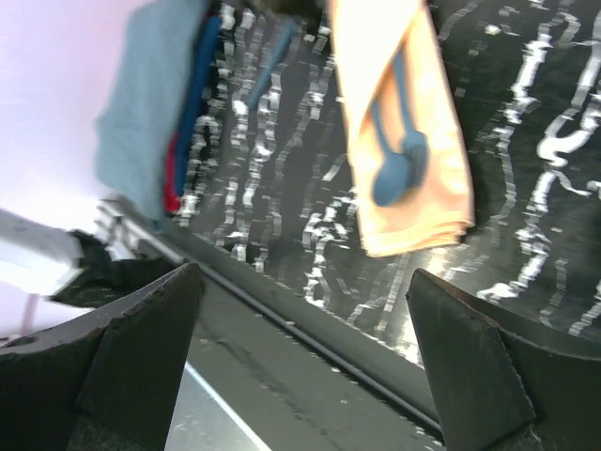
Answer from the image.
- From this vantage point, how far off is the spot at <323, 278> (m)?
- around 0.353 m
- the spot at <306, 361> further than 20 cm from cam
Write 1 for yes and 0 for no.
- 1
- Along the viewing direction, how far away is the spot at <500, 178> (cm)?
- around 25.6 cm
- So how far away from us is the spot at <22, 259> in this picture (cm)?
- around 36.9 cm
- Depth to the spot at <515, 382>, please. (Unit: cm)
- around 7.4 cm
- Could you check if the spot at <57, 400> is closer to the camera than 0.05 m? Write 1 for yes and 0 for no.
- 0
